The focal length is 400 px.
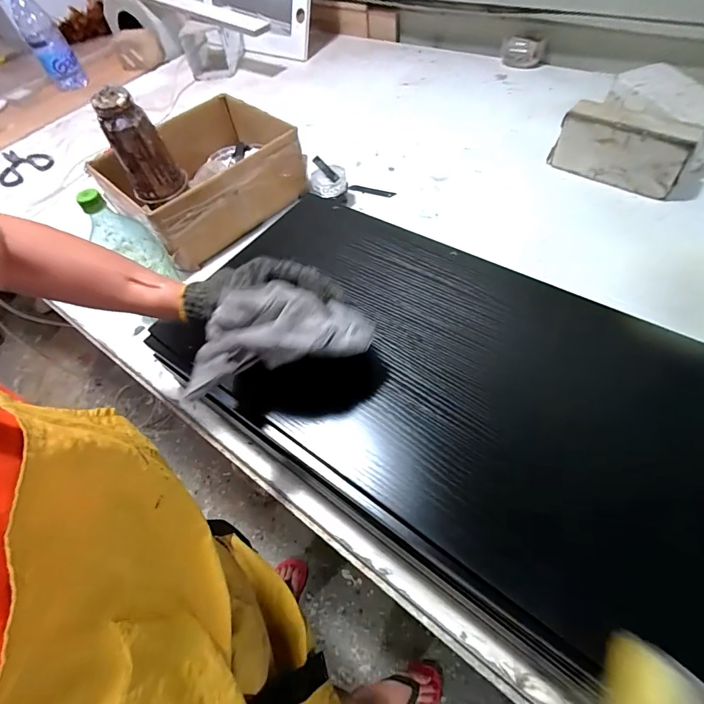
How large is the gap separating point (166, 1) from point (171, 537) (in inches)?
65.84

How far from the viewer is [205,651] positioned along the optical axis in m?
0.274

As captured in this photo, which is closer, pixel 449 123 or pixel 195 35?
pixel 449 123

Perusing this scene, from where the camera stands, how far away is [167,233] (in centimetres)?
65.4

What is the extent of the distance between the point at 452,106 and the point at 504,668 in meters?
1.083

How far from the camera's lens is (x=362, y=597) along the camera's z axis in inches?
44.89

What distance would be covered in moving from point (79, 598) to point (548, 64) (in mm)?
1385

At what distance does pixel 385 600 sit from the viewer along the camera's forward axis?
1.119 metres

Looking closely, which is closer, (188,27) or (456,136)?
(456,136)

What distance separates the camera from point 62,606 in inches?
7.52

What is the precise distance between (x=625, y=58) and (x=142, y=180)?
46.35 inches

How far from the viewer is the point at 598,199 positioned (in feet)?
2.407

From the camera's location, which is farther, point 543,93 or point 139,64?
point 139,64

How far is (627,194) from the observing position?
712 millimetres

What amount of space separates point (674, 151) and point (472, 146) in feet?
1.168

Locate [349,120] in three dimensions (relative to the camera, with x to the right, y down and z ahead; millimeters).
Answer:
(-8, -631, 1084)

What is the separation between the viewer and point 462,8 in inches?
43.50

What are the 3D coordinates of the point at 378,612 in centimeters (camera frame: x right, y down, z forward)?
(7.4, 72.6, 111.2)

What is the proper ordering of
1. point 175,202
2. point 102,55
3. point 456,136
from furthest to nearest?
1. point 102,55
2. point 456,136
3. point 175,202

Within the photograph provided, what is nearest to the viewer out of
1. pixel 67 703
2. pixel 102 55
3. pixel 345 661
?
pixel 67 703

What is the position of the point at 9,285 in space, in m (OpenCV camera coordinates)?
(-0.326, -0.064, 0.379)

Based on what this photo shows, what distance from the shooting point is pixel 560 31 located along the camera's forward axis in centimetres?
101.1

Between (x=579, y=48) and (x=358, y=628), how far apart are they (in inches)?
64.54
